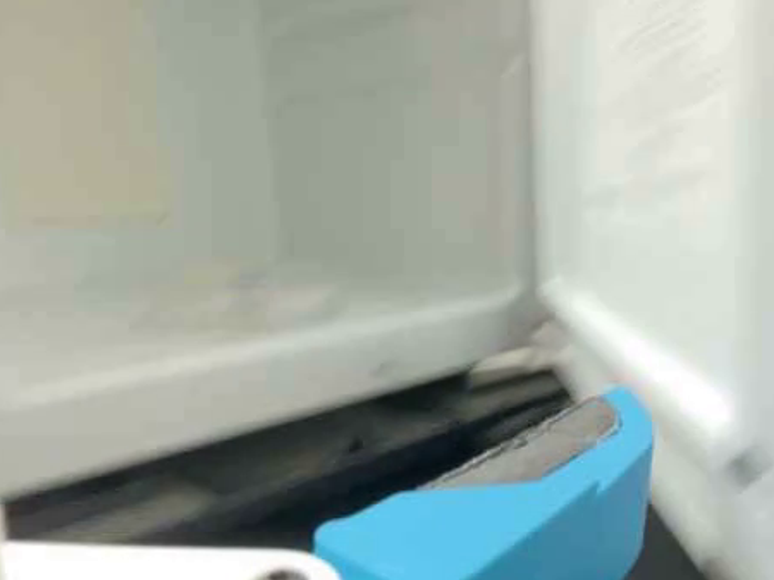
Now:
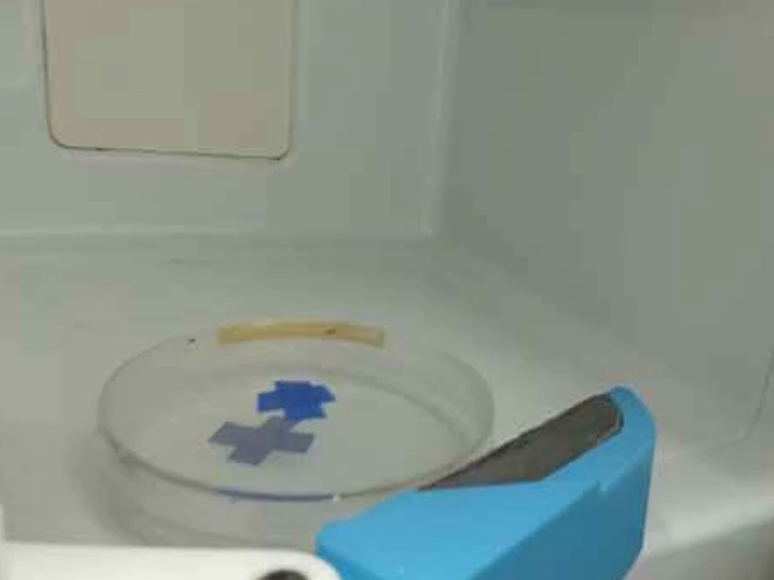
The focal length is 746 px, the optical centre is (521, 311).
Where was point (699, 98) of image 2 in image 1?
[423, 125]
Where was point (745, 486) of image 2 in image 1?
[480, 300]
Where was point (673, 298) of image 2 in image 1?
[435, 234]
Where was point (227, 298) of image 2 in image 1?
[160, 292]
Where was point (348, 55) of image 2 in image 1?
[203, 141]
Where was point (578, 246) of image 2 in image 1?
[378, 226]
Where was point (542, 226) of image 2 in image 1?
[354, 222]
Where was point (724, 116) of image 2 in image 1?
[437, 131]
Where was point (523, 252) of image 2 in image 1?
[346, 242]
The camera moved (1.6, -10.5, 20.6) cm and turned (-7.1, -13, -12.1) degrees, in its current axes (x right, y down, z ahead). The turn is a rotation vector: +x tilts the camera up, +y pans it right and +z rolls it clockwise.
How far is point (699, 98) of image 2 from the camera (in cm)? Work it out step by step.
Match in image 1: (423, 125)
Lens distortion: small
Corrected for the turn = (423, 125) rotated by (7.1, 13, 12.1) degrees = (645, 24)
Disparity in y = 24 - 98 = -74 px
Pixels from centre = 24 - 311 = -287 px
Depth = (focal length · move down - pixels from centre · move ahead) / disparity = (746 · (-10.5) - (-287) · 20.6) / (-74) = (-7833 - (-5912.2)) / (-74) = -1920.8 / (-74) = 26.0 cm
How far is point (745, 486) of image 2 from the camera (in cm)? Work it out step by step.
Match in image 1: (480, 300)
Lens distortion: small
Corrected for the turn = (480, 300) rotated by (7.1, 13, 12.1) degrees = (663, 216)
Disparity in y = 216 - 486 = -270 px
Pixels from centre = 216 - 311 = -95 px
Depth = (focal length · move down - pixels from centre · move ahead) / disparity = (746 · (-10.5) - (-95) · 20.6) / (-270) = (-7833 - (-1957)) / (-270) = -5876 / (-270) = 21.8 cm
